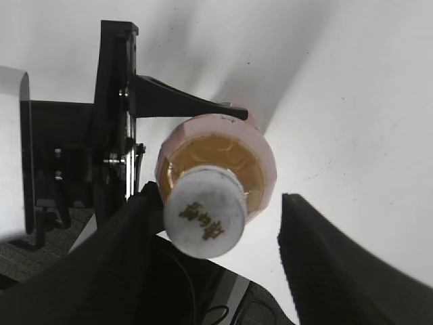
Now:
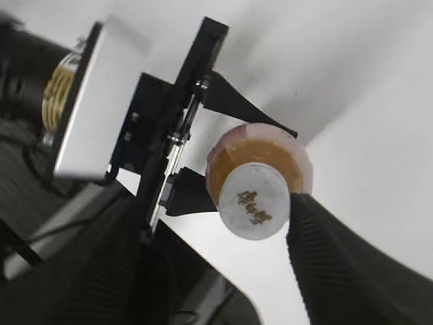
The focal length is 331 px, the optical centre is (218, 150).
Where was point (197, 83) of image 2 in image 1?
[120, 93]
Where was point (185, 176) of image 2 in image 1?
[145, 192]
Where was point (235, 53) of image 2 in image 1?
[172, 41]
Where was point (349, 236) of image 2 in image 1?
on the gripper
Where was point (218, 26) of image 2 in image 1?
[119, 25]
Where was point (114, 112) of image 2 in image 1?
[7, 166]
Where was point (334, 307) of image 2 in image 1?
on the gripper
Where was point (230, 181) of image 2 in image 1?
moved
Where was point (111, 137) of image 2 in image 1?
[15, 194]
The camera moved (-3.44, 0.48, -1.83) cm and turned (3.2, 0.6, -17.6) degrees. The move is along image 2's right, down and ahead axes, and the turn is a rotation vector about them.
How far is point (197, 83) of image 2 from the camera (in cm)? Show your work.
Same point in image 1: (120, 93)
Lens distortion: small
Without the rotation = (120, 93) rotated by (-3.2, -0.6, 17.6) degrees = (136, 84)
Parallax in x = 136 - 197 = -61 px
Pixels from centre = 136 - 218 = -82 px
Depth = (focal length * move right - pixels from centre * move ahead) / parallax = (331 * (-3.44) - (-82) * (-1.83)) / (-61) = (-1138.64 - 150.06) / (-61) = -1288.7 / (-61) = 21.1 cm
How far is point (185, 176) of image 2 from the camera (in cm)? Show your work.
Same point in image 1: (145, 192)
Lens distortion: small
Without the rotation = (145, 192) rotated by (-3.2, -0.6, 17.6) degrees = (129, 186)
Parallax in x = 129 - 185 = -56 px
Pixels from centre = 129 - 218 = -89 px
Depth = (focal length * move right - pixels from centre * move ahead) / parallax = (331 * (-3.44) - (-89) * (-1.83)) / (-56) = (-1138.64 - 162.87) / (-56) = -1301.51 / (-56) = 23.2 cm
